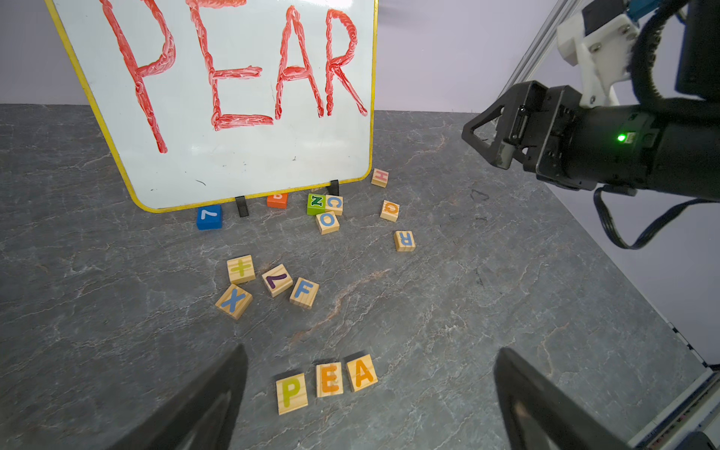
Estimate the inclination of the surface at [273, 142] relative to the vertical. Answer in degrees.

26

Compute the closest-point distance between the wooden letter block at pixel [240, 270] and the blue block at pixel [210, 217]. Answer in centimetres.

6

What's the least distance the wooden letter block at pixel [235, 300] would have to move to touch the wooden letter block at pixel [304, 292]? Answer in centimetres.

5

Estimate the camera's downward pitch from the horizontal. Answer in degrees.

52

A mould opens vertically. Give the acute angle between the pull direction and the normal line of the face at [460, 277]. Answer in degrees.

0

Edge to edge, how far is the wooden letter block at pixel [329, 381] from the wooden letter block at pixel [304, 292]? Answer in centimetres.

7

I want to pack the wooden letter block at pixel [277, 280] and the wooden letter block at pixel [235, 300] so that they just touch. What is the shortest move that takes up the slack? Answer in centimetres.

2

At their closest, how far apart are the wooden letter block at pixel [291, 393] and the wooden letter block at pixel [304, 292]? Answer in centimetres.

7

